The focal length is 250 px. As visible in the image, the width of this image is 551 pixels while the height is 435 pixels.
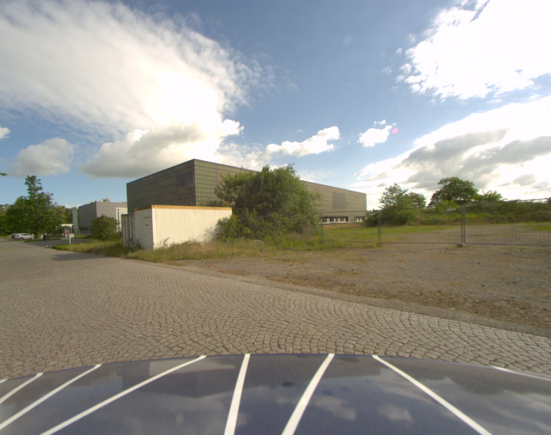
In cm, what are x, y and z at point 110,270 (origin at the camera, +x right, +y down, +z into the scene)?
(-677, 214, 935)

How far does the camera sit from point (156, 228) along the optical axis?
13396 mm

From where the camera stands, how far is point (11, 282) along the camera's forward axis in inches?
292

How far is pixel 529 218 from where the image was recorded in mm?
51325

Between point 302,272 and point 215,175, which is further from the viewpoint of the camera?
point 215,175

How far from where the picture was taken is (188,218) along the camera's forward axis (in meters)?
15.1

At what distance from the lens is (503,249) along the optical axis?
469 inches

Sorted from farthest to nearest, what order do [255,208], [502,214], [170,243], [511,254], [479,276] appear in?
1. [502,214]
2. [255,208]
3. [170,243]
4. [511,254]
5. [479,276]

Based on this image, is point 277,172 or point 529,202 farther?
point 529,202

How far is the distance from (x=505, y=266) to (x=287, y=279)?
6.88m

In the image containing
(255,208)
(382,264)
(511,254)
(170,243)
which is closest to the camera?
(382,264)

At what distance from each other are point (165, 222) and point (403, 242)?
14.5 meters

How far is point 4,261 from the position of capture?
13403mm

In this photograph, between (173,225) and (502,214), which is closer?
(173,225)

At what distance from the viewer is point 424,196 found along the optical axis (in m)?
72.1

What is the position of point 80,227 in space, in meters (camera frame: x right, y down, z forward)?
(-58.09, 2.78, 67.67)

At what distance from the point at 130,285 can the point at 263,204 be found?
51.5 feet

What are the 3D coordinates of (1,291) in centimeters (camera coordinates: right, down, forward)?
(-815, 217, 639)

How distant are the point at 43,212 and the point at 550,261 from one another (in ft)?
231

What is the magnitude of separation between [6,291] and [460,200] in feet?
297

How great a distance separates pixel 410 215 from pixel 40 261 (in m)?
50.4

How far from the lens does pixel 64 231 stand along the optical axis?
176 ft

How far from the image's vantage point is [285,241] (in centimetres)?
1447
